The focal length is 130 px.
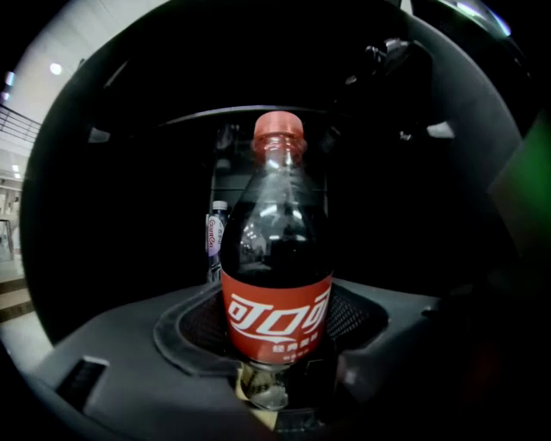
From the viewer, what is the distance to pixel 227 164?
0.31m

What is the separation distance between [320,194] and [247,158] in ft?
0.67

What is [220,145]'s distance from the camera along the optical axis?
0.30 m

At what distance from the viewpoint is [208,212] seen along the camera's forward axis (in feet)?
0.94

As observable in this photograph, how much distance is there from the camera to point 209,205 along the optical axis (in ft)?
0.95

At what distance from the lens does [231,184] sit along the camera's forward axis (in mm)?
306

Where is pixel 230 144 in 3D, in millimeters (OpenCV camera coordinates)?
(-113, -190, 300)

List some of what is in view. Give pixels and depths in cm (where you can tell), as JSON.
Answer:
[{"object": "soda bottle", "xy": [277, 284]}, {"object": "small purple-labelled bottle", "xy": [216, 234], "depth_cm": 24.4}]

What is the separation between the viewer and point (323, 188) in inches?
12.08

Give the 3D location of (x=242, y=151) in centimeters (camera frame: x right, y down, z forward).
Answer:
(-8.2, -17.3, 31.0)

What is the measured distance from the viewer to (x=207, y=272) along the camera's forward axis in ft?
0.85

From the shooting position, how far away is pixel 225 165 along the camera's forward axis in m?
0.31
